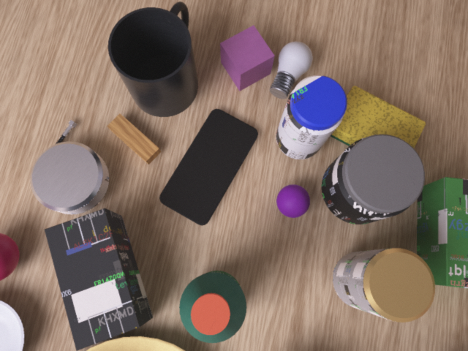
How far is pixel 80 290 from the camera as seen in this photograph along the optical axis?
1.346ft

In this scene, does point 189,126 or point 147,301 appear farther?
point 189,126

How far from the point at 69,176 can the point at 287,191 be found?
0.256 metres

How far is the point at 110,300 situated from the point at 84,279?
34 mm

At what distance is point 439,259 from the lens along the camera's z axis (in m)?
0.439

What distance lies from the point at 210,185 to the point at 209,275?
15.7 centimetres

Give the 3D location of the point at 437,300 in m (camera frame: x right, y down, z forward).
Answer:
(0.243, 0.149, 0.482)

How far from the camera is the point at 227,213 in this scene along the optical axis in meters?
0.501

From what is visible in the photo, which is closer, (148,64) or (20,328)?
(20,328)

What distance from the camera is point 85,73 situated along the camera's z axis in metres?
0.539

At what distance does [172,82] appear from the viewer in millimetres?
441

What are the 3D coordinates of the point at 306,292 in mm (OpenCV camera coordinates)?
(86, 139, 482)

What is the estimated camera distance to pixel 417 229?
498mm

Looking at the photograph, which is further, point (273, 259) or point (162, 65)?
point (162, 65)

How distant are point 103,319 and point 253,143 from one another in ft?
0.869

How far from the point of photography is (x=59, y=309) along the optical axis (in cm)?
47.5

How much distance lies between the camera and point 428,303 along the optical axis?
36.4 cm
